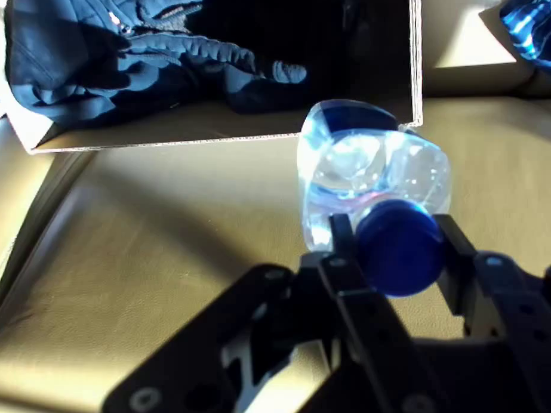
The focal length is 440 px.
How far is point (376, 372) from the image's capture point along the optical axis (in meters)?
0.075

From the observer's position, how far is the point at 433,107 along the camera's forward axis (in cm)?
52.1

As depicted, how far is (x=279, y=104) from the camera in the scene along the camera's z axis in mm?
440

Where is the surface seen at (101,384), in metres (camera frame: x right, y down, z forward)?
(-0.131, 0.135, 0.347)

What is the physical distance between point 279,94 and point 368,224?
0.312 metres

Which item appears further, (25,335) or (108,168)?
(108,168)

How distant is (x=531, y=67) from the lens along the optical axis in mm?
576

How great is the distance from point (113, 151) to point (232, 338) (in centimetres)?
46.1

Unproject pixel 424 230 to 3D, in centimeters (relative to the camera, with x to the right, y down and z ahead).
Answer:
(4.9, 0.8, 14.1)

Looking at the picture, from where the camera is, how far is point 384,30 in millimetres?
472

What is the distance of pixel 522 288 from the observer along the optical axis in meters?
0.105

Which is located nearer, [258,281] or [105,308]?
[258,281]

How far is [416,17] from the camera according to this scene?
1.047ft

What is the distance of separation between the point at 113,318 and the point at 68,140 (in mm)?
210

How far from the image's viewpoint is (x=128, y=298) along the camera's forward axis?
0.374 metres

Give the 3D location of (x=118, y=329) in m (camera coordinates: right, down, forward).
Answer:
(-0.123, 0.097, 0.359)

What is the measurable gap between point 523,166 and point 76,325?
1.415 feet

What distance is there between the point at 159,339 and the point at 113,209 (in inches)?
6.00

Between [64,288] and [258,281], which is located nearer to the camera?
[258,281]

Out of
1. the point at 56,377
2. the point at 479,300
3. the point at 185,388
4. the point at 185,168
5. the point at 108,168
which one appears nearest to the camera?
the point at 185,388

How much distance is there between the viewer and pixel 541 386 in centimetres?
7.0

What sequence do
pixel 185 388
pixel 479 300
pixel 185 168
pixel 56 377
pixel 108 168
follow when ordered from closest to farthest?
pixel 185 388, pixel 479 300, pixel 56 377, pixel 185 168, pixel 108 168

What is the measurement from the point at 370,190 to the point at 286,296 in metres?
0.074
